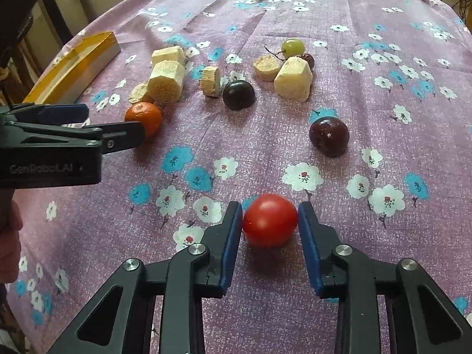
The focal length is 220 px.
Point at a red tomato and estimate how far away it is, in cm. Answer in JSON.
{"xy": [270, 220], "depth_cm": 11.1}
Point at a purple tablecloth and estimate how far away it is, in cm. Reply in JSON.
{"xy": [413, 90], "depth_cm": 19.5}
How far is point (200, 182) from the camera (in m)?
0.156
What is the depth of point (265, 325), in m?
0.101
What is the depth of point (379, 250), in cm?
11.9
